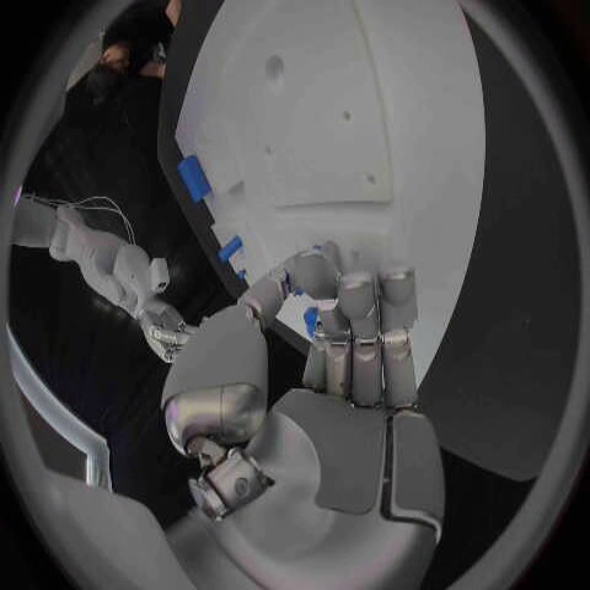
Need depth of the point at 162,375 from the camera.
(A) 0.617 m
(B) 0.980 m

(B)

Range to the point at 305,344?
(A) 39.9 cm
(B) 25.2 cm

(A)

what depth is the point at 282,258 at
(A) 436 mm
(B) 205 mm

(B)

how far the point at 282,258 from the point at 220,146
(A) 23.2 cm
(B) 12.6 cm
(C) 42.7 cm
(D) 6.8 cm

(B)

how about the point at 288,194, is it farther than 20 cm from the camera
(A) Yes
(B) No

(B)

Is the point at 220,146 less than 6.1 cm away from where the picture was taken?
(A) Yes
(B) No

(B)

